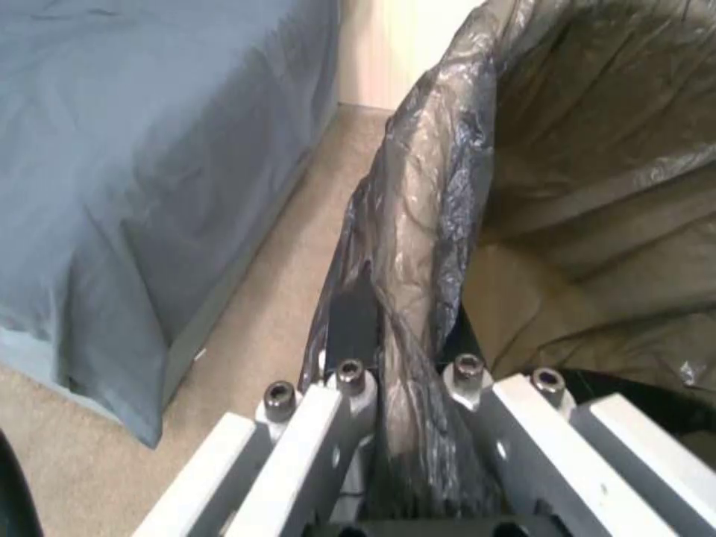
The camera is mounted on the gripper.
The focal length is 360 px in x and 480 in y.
The extra depth of the point at (77,412) over the point at (38,80) is 0.093 m.
Comparing the point at (377,99) and the point at (133,338), the more distant object is the point at (377,99).
The camera is separated from the point at (340,145) by 0.946 m.
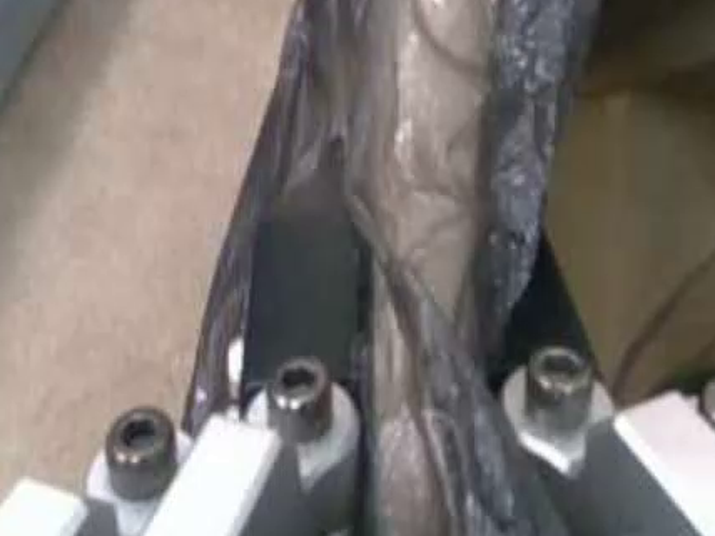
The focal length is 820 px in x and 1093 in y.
The camera is separated from the point at (44,112) by 0.670 m.
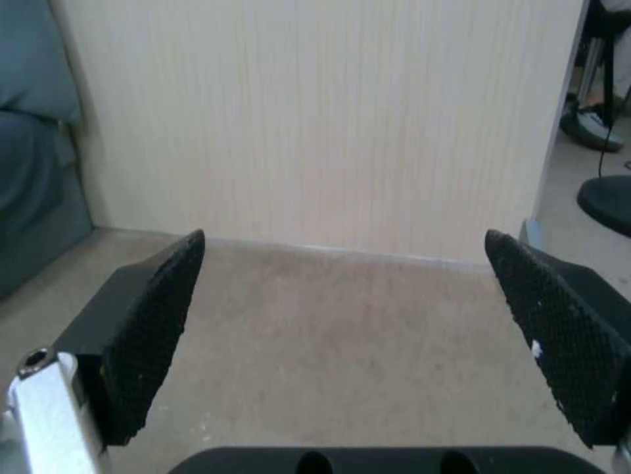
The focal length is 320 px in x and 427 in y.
The camera is separated from the point at (537,409) by 0.503 m.
